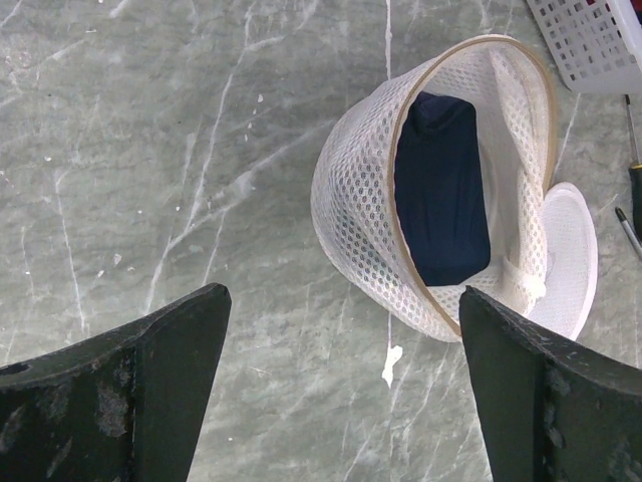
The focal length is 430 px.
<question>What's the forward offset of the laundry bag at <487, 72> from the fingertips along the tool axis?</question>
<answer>15.0cm</answer>
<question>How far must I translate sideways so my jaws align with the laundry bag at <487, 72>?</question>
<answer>7.7cm to the right</answer>
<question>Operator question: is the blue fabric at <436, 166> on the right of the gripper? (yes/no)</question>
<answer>yes</answer>
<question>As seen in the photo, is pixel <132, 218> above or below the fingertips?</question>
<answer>above</answer>
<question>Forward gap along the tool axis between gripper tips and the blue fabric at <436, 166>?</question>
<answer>15.7cm</answer>
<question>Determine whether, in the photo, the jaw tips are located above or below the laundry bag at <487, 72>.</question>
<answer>below</answer>
